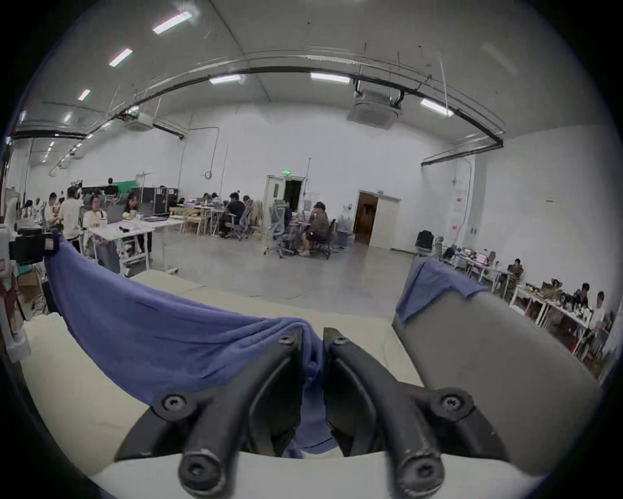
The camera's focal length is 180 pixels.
> Which is the more distant of pixel (177,115) and pixel (358,322)? Reply in plain English.
Between pixel (177,115) and pixel (358,322), the object deeper in the scene is pixel (177,115).
> Which is the more distant of pixel (194,206) and pixel (409,229)? Reply in plain English.
Between pixel (194,206) and pixel (409,229), the object deeper in the scene is pixel (409,229).
> What's the depth of pixel (267,165) in this frame? (in centimeters) Reply in plain English.
The range from the camera to pixel (267,165) is 654 cm.
> depth from camera for pixel (422,127)
(in centimeters) Reply in plain English.
The depth at pixel (422,127) is 547 cm.
